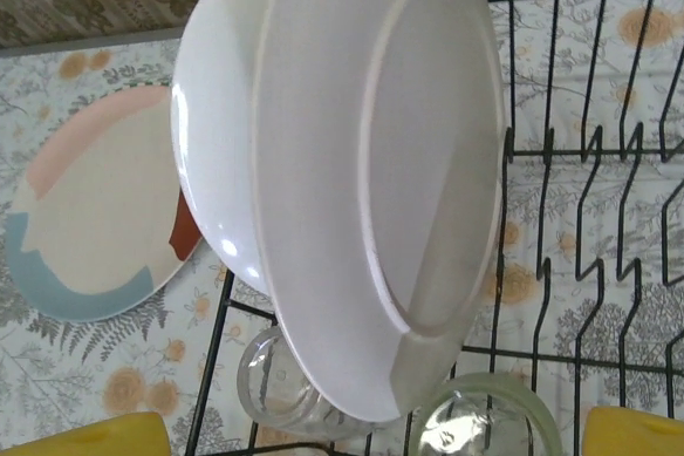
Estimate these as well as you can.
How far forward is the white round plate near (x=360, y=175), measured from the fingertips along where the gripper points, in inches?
The remaining forward travel before the fingers are even with the white round plate near (x=360, y=175) is 3.6 in.
